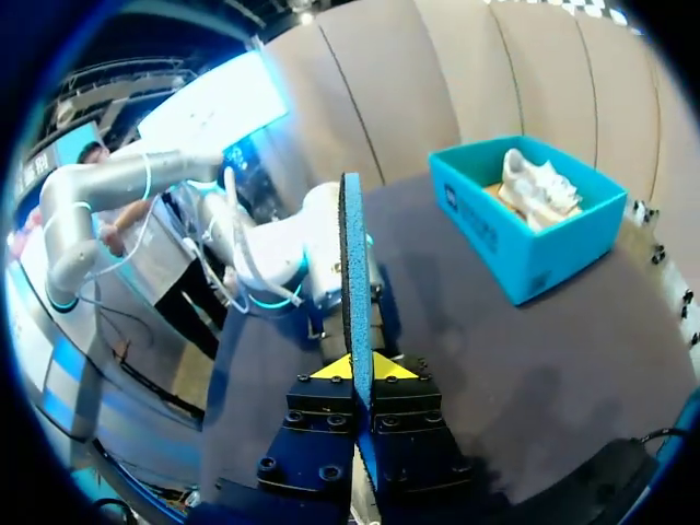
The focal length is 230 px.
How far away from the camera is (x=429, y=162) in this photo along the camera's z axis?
497 mm

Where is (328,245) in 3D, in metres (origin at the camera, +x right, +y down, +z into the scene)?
(-0.048, -0.031, 0.298)

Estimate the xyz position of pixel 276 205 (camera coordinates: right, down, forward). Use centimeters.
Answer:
(-86.0, -61.8, 204.9)

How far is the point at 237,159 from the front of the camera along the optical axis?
1654 millimetres

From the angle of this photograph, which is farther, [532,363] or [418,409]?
[532,363]

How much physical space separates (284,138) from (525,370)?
1.95 meters

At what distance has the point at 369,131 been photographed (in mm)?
1481

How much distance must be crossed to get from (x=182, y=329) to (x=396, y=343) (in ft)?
4.20

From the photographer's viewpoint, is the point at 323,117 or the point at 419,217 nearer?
the point at 419,217

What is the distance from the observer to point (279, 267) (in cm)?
30.3

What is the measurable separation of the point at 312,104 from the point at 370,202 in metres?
1.25

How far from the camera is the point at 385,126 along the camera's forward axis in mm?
1431

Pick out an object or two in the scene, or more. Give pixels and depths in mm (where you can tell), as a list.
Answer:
- insole (352, 264)
- shoebox (525, 234): 228 mm

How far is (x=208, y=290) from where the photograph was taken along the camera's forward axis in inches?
46.78

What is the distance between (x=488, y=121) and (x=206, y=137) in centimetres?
207.8

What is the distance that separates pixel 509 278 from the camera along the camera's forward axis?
0.31m

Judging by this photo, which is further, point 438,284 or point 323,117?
point 323,117

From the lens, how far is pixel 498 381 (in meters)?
0.25
